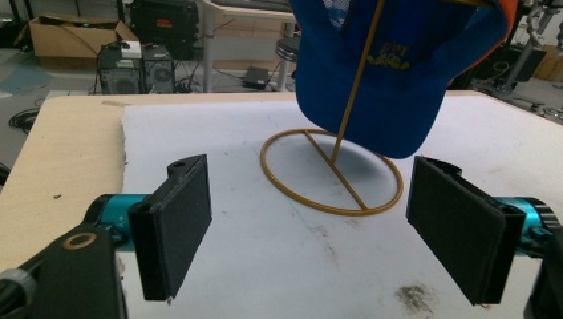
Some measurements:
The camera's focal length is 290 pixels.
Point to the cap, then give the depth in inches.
(384, 73), 12 inches
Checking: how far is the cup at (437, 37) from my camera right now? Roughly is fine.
can't see any cup
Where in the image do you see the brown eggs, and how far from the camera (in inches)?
not in the image
